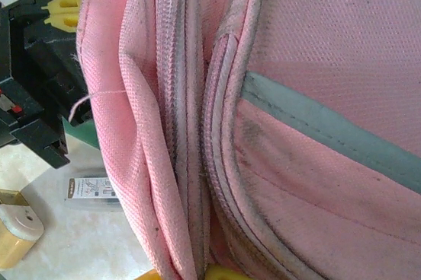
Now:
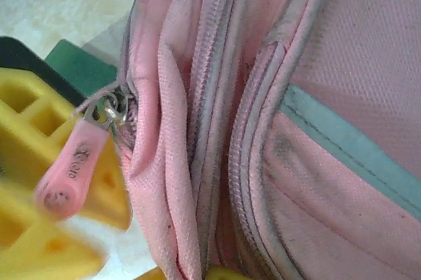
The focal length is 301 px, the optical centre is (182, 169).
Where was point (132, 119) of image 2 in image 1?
moved
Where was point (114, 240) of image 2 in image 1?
[126, 244]
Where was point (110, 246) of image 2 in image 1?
[125, 249]
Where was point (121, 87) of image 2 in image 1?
moved
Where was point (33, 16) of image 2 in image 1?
hidden
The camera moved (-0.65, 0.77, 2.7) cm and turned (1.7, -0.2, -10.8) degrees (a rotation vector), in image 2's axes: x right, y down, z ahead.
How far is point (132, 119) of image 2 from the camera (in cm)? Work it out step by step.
In image 1: it moved, so can't triangulate
Depth ≈ 7.1 cm
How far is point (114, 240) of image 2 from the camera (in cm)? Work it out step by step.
In image 1: (126, 244)
Lens distortion: small
Corrected for the turn = (126, 244) rotated by (-1.7, 0.2, 10.8) degrees = (113, 242)
Parallax in y = 242 - 240 = 2 px, too small to triangulate
Depth ≈ 31.1 cm
